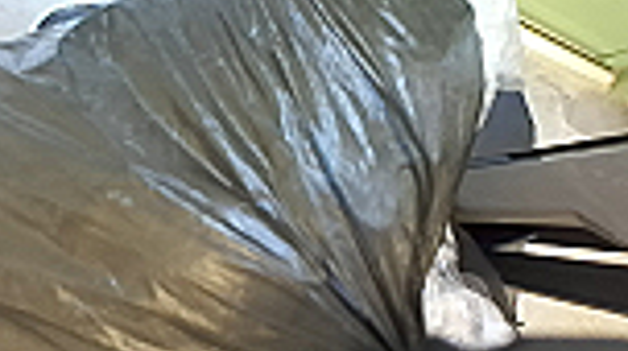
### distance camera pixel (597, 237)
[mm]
197 millimeters.

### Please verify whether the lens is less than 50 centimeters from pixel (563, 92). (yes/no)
No.

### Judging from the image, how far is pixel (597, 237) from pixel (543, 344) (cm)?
16.3 centimeters.

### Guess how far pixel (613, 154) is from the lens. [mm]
168 millimeters.

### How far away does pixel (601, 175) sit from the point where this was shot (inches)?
7.0 inches.

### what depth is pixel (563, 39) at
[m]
1.079 meters.

